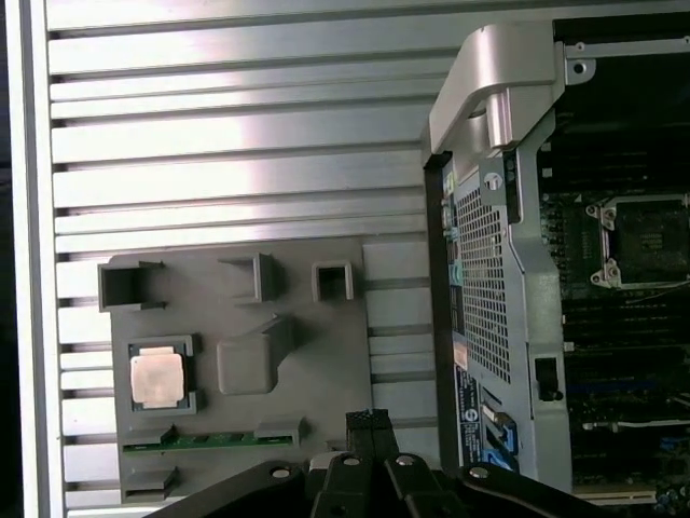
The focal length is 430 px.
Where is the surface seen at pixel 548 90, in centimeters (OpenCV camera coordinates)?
(9.7, -8.2, 20.1)

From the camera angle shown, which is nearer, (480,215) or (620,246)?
(480,215)

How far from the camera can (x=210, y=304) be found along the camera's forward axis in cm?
36.4

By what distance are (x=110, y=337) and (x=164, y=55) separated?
253mm

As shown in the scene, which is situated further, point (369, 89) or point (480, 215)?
point (369, 89)

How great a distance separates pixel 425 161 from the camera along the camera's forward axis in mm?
345

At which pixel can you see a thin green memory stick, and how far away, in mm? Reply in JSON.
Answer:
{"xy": [210, 441], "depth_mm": 343}

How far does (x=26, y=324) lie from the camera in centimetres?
37.3

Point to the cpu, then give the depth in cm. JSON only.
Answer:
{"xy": [157, 380], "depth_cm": 34.7}

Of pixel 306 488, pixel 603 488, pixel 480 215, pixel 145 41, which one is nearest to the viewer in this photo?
pixel 306 488

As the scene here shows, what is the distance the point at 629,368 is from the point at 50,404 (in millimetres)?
489

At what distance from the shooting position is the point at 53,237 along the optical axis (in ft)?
1.231

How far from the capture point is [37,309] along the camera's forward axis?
37.6 centimetres

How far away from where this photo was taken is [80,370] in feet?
1.221

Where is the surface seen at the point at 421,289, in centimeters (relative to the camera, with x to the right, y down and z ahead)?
(6.7, 2.3, 36.6)

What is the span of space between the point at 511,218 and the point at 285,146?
223mm

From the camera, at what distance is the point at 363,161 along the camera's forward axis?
370mm

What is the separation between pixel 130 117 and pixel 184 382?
23.6 centimetres

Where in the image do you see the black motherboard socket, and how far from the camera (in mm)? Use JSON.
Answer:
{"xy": [645, 243], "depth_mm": 341}

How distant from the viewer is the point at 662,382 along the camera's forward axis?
33.7 centimetres
